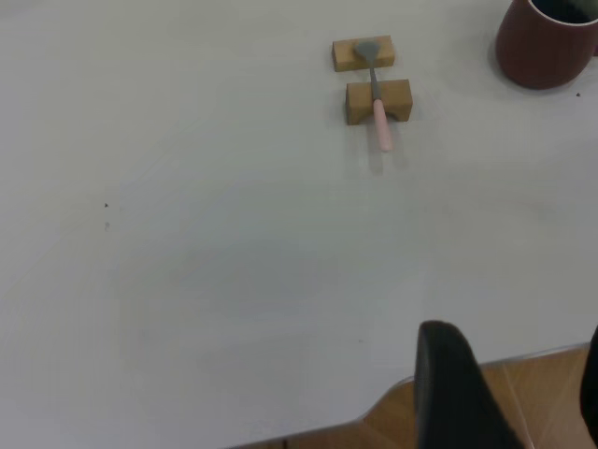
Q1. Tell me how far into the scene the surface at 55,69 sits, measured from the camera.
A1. roughly 62.5 cm

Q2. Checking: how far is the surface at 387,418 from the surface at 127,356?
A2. roughly 21.8 cm

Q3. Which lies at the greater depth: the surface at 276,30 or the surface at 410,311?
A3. the surface at 276,30

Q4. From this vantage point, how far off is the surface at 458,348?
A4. roughly 11.0 cm

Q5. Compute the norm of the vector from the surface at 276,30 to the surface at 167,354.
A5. roughly 37.7 cm

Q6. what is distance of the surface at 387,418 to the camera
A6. roughly 45.2 cm

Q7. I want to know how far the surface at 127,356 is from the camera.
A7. roughly 47.9 cm

